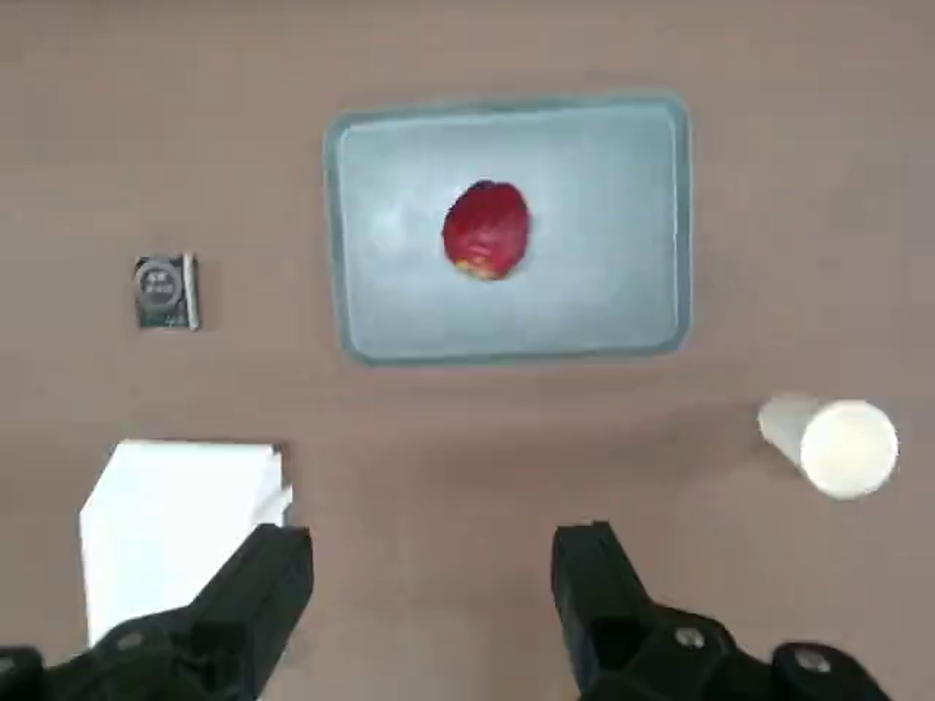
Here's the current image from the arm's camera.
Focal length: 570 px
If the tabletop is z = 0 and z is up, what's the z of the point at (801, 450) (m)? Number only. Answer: 0.10
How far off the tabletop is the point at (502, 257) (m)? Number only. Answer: 0.05
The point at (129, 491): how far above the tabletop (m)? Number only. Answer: 0.06
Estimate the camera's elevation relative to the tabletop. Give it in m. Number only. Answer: 0.57
